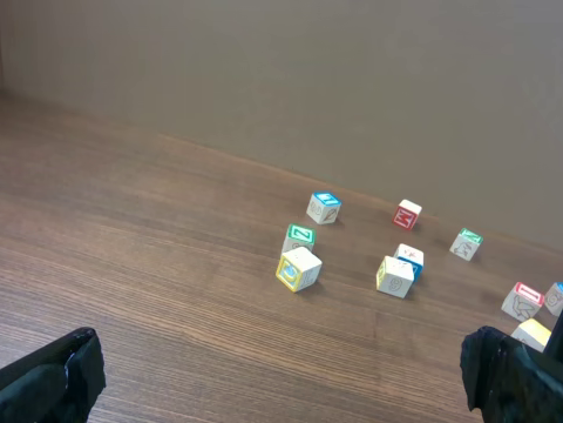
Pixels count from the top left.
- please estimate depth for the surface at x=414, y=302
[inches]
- 16.1 in
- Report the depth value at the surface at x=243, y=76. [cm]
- 57.6 cm
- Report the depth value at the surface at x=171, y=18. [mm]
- 554 mm
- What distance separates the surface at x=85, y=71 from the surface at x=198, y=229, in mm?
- 375 mm
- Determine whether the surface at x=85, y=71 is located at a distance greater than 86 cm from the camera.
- no
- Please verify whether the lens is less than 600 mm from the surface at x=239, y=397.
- yes
